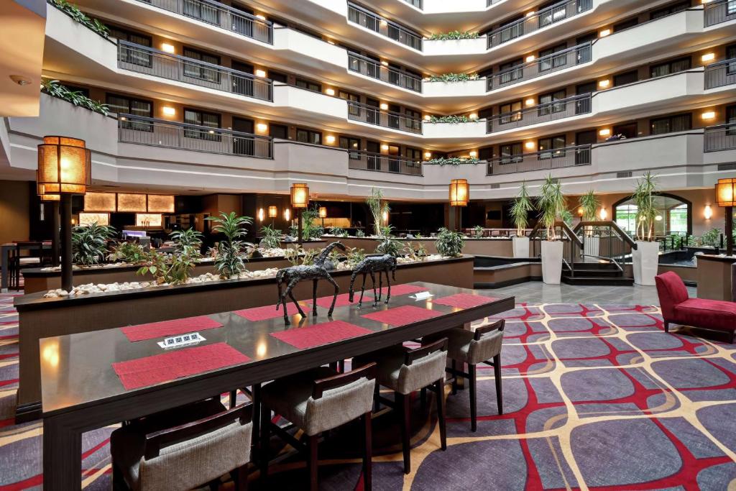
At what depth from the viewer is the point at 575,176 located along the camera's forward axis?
16.6 meters

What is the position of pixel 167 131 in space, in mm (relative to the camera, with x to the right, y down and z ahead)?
(-6730, -3818, 12891)

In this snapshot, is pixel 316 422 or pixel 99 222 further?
pixel 99 222

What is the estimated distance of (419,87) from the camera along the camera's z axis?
20734mm

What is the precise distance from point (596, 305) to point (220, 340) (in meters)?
7.34

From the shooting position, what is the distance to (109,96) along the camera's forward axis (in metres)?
12.4

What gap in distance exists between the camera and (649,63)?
15539mm

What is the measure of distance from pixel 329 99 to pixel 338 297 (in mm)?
14335

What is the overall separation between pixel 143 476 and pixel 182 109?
592 inches

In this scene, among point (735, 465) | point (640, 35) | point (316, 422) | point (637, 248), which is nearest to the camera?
point (316, 422)

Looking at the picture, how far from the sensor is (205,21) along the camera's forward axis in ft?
44.0

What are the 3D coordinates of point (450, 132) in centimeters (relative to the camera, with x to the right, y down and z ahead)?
(435, -596, 2027)

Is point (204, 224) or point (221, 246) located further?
point (204, 224)

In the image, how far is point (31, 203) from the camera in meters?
11.5

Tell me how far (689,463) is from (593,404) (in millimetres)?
843

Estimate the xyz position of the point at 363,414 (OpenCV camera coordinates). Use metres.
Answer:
(-0.03, 0.96, 2.18)

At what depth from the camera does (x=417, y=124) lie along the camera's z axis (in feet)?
69.5

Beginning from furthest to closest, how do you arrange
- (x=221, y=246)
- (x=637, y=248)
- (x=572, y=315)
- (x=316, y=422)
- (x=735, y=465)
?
(x=637, y=248)
(x=572, y=315)
(x=221, y=246)
(x=735, y=465)
(x=316, y=422)

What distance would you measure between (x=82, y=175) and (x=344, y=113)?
14048 millimetres

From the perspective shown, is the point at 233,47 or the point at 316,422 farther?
the point at 233,47

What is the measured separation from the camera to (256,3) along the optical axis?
1538cm

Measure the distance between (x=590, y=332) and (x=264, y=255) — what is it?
19.5 feet

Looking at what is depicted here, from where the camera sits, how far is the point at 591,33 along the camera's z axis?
56.7ft
